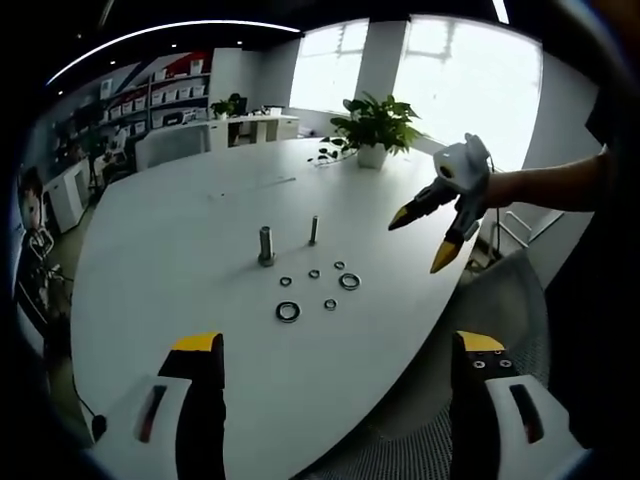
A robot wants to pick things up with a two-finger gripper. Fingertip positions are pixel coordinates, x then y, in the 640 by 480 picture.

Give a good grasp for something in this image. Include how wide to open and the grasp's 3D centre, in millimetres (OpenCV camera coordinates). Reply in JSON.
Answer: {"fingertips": [[255, 241], [278, 246]], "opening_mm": 41, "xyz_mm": [-108, -1, 338]}

